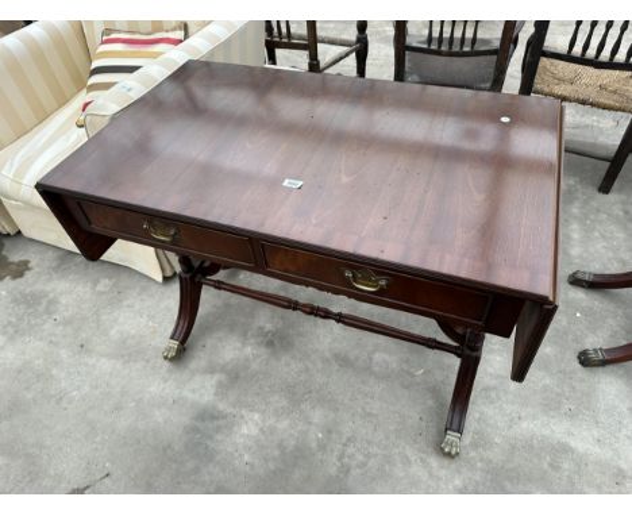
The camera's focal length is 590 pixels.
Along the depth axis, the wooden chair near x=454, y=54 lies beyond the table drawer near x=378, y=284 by 0.69 metres.
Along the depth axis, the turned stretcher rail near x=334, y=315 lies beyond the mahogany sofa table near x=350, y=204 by 0.36 metres.
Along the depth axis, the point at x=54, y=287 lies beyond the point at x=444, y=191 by 0.73 metres.
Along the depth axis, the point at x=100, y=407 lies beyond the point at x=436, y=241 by 0.52 metres.
